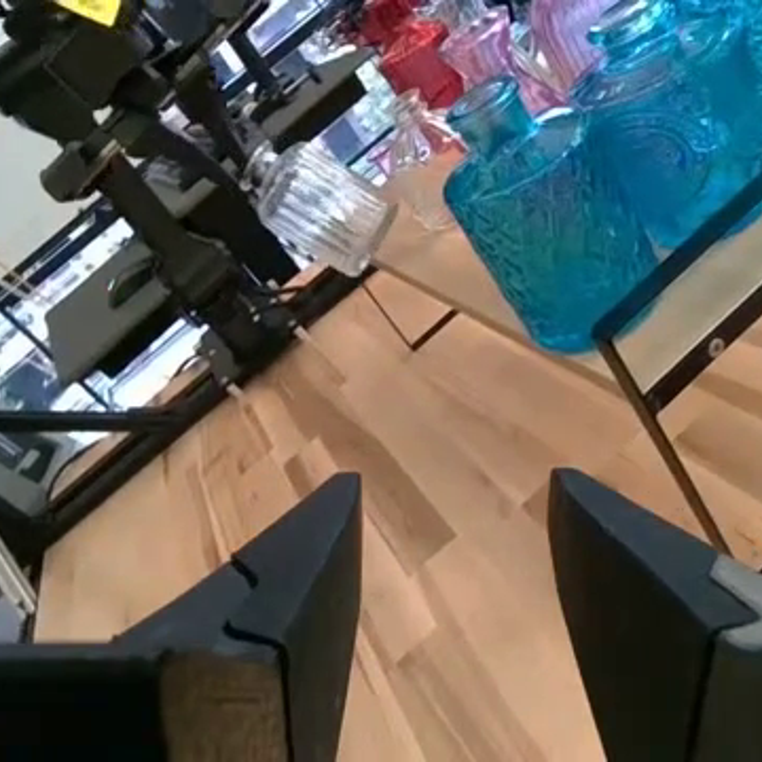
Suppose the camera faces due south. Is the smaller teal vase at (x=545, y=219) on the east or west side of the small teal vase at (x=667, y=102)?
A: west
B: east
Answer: B
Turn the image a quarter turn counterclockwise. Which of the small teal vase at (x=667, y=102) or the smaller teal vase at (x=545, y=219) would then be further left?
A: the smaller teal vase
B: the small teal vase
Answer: B
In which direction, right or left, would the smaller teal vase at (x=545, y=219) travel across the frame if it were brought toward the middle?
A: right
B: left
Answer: B
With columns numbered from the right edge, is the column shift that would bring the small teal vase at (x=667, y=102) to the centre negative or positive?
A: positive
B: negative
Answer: A
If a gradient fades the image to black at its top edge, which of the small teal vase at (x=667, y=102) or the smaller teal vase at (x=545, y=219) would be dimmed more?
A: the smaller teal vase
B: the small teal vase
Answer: B
